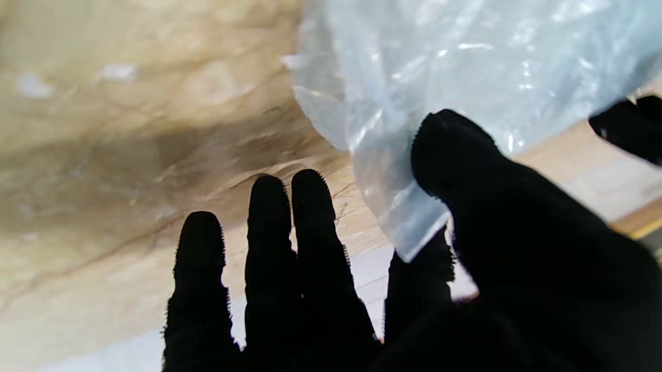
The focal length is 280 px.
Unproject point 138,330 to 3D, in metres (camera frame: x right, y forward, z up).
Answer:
(-0.226, 0.330, -0.172)

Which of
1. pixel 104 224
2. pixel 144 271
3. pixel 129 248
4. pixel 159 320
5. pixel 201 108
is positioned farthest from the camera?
pixel 159 320

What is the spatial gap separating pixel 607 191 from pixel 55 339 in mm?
896

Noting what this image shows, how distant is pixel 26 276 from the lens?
142mm

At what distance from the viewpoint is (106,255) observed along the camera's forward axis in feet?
0.504

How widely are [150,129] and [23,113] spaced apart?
3.0 cm

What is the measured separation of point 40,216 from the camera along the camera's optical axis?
0.109 m

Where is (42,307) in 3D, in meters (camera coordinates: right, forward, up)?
(-0.188, 0.180, -0.080)

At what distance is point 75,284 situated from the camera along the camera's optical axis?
17.0cm

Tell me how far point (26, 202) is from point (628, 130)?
309 mm

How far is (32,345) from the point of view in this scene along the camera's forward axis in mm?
239

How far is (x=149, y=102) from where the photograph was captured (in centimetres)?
8.5

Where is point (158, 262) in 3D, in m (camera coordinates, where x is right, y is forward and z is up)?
(-0.114, 0.186, -0.051)

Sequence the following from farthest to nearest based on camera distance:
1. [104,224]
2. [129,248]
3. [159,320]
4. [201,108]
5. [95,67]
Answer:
[159,320] > [129,248] > [104,224] > [201,108] > [95,67]

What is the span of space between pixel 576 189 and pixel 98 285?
30.08 inches

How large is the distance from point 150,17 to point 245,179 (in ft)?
0.270

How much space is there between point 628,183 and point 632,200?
0.044 metres

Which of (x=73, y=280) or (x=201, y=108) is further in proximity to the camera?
(x=73, y=280)

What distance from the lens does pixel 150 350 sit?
356mm

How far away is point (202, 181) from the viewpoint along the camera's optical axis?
128mm

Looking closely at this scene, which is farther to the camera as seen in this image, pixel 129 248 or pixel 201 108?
pixel 129 248

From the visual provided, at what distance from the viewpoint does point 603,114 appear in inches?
7.22

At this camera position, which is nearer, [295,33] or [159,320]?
[295,33]
